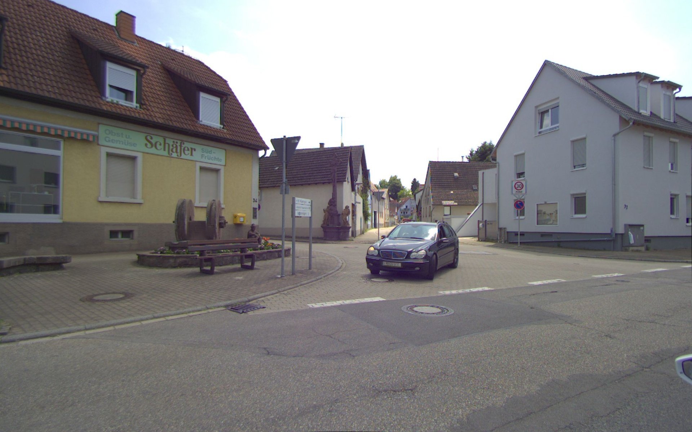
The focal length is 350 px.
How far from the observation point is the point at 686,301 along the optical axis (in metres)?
6.66

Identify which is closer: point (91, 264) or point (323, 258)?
point (91, 264)

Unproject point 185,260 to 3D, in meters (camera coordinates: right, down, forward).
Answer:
(-4.39, 1.07, 9.53)

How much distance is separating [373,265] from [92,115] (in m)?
10.9

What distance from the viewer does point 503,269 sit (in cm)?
1064

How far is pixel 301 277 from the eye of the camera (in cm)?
801

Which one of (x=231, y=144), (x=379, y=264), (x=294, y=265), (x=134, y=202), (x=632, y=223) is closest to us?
(x=379, y=264)

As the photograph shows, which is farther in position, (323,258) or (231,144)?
(231,144)

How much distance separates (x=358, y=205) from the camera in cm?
3986

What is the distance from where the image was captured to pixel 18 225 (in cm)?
1058

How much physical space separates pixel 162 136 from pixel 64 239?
4867mm

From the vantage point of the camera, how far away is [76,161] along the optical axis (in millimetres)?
11776

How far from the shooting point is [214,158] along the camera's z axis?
15760 mm

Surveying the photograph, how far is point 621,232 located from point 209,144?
20.8 meters

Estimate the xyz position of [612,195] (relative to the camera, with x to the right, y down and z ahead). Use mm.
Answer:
(13687, -1138, 18429)

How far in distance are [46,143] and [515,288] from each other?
16.2 meters

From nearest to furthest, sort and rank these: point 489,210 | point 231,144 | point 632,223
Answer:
point 231,144 < point 632,223 < point 489,210

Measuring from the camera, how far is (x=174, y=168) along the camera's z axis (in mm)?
14362

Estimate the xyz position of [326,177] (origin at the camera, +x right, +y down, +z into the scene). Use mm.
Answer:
(-1583, -2867, 25626)

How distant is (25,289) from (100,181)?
6940mm

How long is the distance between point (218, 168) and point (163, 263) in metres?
7.32

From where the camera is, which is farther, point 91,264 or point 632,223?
point 632,223

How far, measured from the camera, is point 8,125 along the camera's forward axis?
10.4 m
